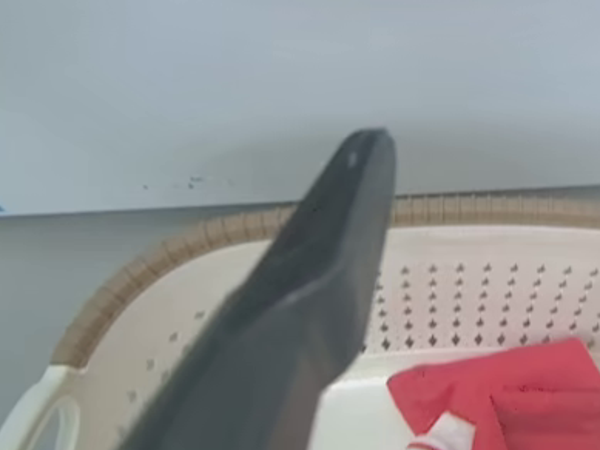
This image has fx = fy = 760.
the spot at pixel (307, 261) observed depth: 9.2 centimetres
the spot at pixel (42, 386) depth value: 32.6 centimetres
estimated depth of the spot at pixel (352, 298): 9.4 centimetres
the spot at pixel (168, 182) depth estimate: 45.2 centimetres
